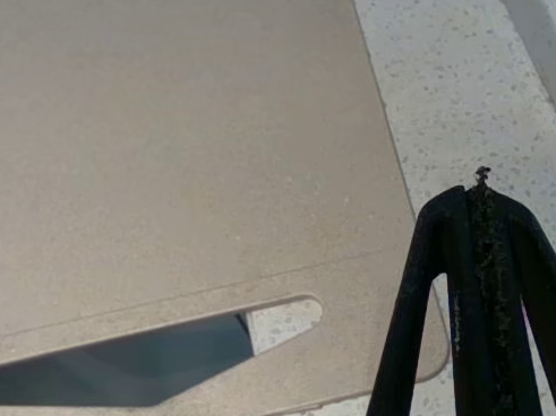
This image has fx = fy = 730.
Give me the depth of pixel (44, 61).
Approximately 433 millimetres
Give me the depth of pixel (288, 318).
Approximately 323 millimetres
Give me the depth of pixel (422, 24).
Approximately 406 millimetres
Give me the depth of pixel (299, 157).
Approximately 370 millimetres
Give me the depth of pixel (511, 161).
Approximately 353 millimetres
Give me the depth of pixel (352, 387).
Approximately 298 millimetres
